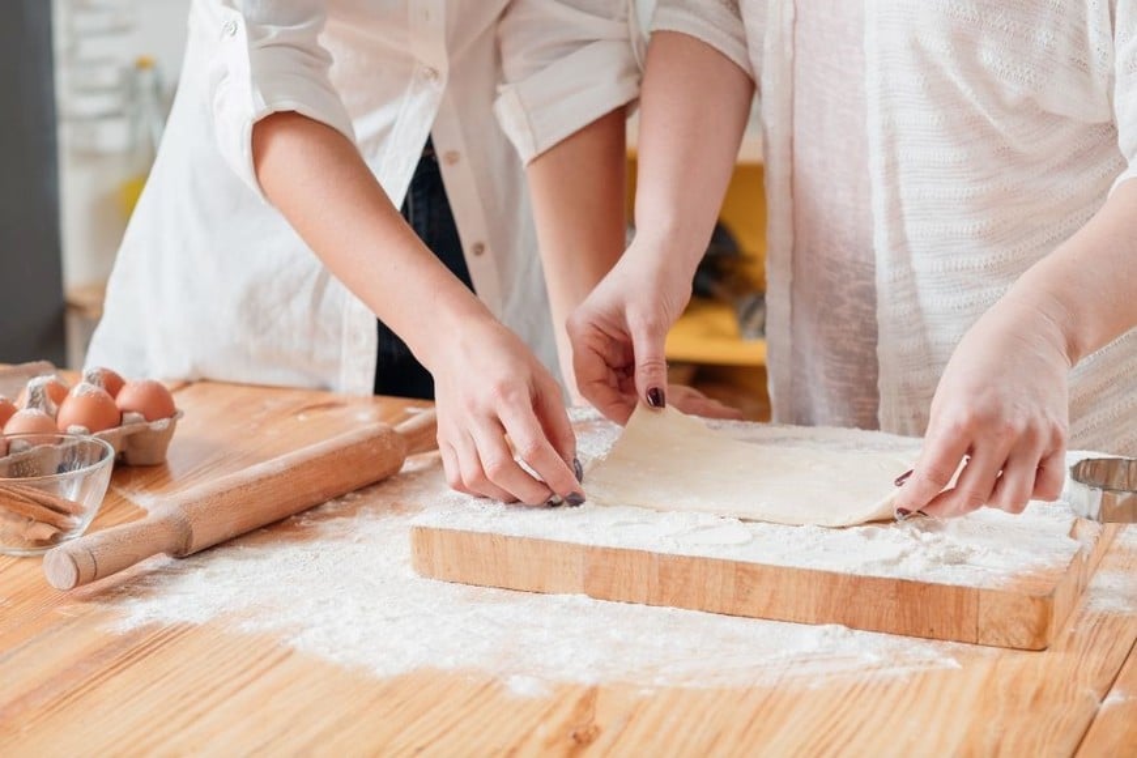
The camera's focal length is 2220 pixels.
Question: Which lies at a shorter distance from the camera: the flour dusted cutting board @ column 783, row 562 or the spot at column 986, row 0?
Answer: flour dusted cutting board @ column 783, row 562

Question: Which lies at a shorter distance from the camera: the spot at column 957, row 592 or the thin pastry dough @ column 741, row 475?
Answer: spot at column 957, row 592

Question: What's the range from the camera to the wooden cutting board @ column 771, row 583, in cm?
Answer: 145.6

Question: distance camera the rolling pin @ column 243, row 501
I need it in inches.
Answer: 63.1

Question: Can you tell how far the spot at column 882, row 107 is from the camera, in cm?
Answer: 183.6

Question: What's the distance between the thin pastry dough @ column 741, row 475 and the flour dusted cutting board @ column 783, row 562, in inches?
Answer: 7.6

